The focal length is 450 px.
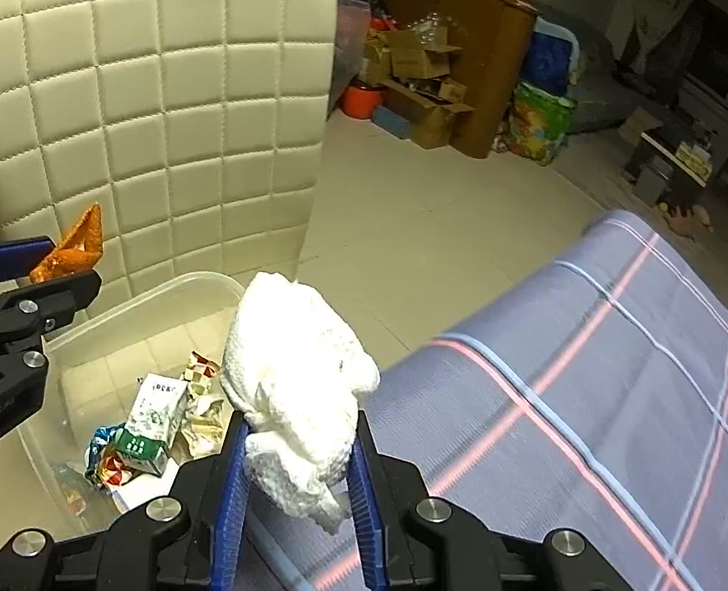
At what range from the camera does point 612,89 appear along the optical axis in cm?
369.2

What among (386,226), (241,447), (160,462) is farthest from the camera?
(386,226)

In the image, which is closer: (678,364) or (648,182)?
(678,364)

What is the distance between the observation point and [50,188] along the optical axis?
33.4 centimetres

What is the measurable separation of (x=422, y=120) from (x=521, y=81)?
2.462ft

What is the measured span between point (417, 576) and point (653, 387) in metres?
0.317

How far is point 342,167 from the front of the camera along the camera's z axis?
6.096 feet

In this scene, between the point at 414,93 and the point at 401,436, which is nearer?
the point at 401,436

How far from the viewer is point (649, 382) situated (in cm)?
29.4

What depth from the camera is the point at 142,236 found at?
1.483ft

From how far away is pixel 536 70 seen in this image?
223.2 centimetres

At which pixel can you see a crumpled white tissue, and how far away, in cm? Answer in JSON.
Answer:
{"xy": [298, 371], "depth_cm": 11.6}

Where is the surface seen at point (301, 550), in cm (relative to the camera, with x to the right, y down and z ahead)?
(-2.4, 10.9, 16.7)

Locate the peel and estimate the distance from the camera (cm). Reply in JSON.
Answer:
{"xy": [74, 252], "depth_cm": 16.4}

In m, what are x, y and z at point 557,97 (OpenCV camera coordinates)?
(1.168, -1.155, 2.255)

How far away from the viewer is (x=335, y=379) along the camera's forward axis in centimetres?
11.9

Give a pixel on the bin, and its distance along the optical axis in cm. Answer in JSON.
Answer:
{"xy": [154, 307], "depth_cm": 42.0}

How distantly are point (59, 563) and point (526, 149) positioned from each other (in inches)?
106.34

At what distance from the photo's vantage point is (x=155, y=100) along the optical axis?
1.201 ft

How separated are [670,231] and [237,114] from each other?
3035 millimetres
